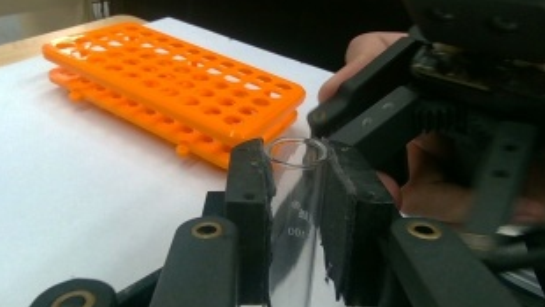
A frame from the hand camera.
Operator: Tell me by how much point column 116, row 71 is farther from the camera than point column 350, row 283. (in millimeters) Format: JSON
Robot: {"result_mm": 262}
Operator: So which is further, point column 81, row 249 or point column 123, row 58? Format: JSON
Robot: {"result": "point column 123, row 58"}
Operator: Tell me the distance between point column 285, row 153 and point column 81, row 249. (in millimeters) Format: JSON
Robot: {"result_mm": 199}
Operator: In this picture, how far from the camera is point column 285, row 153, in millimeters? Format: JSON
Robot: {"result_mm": 104}
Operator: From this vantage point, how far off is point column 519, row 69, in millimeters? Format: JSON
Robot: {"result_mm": 129}
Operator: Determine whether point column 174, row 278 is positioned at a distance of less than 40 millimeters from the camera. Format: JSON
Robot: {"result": false}
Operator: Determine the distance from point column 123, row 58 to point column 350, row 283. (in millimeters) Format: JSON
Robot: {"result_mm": 353}
